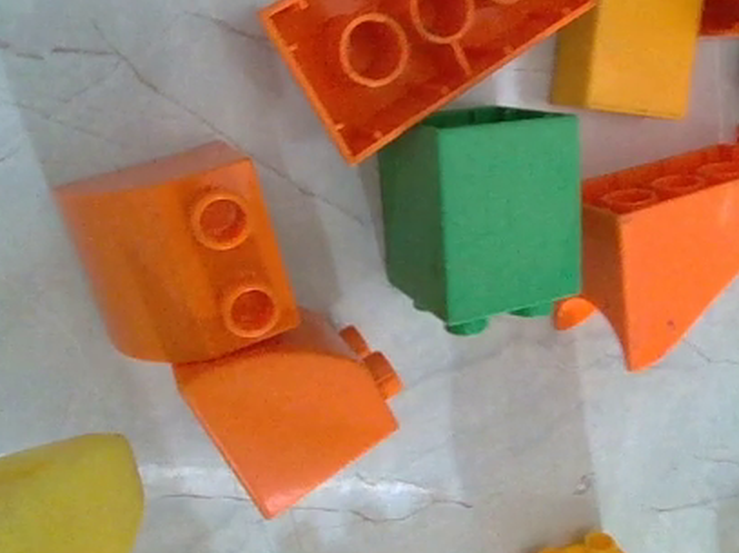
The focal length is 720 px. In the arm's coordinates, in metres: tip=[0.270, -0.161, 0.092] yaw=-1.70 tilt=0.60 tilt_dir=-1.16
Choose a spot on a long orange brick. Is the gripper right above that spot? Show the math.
Long orange brick: pixel (427, 8)
Going straight down, the gripper lands at: (356, 363)
Offset right in the picture ≈ 0.021 m
Offset up in the picture ≈ 0.065 m
Picture right, in the arm's axes = (cos(yaw), sin(yaw)) = (cos(-1.70), sin(-1.70)) = (-0.129, -0.992)
Picture up, in the arm's axes = (-sin(yaw), cos(yaw)) = (0.992, -0.129)
Move = offset right × picture right + offset up × picture up = 0.021 × (-0.129, -0.992) + 0.065 × (0.992, -0.129) = (0.062, -0.029) m
Goal = tip + move = (0.270, -0.161) + (0.062, -0.029) = (0.332, -0.190) m
Distance to move = √(0.062² + (-0.029)²) = 0.068 m
Lined up (within 0.02 m)? 0.068 ≥ 0.02, so no
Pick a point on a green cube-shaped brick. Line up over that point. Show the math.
Green cube-shaped brick: pixel (482, 214)
Going straight down, the gripper lands at: (356, 363)
Offset right in the picture ≈ 0.025 m
Offset up in the picture ≈ 0.025 m
Picture right, in the arm's axes = (cos(yaw), sin(yaw)) = (cos(-1.70), sin(-1.70)) = (-0.129, -0.992)
Picture up, in the arm's axes = (-sin(yaw), cos(yaw)) = (0.992, -0.129)
Move = offset right × picture right + offset up × picture up = 0.025 × (-0.129, -0.992) + 0.025 × (0.992, -0.129) = (0.022, -0.028) m
Goal = tip + move = (0.270, -0.161) + (0.022, -0.028) = (0.292, -0.189) m
Distance to move = √(0.022² + (-0.028)²) = 0.036 m
Already lined up (within 0.02 m)? 0.036 ≥ 0.02, so no
